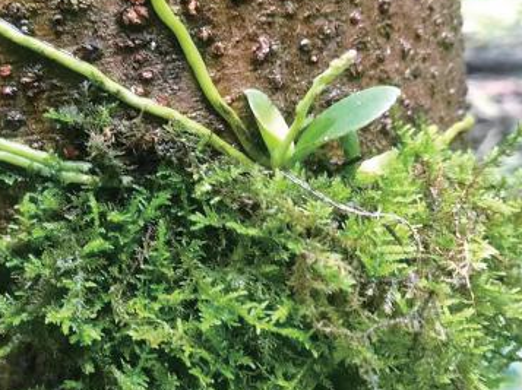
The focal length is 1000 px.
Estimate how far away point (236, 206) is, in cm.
23.4
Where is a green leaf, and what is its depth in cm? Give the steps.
Position in the image: (345, 117)
Opposite edges: (294, 152), (396, 88)
Apparent span = sqrt((396 - 294)^2 + (152 - 88)^2) = 120 px
True span: about 2.9 cm
Depth = focal length * true span / apparent span = 1000 * 2.9 / 120 = 24.2 cm
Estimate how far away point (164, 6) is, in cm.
23.1
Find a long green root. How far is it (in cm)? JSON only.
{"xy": [51, 50], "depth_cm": 22.8}
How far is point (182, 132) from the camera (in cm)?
23.7
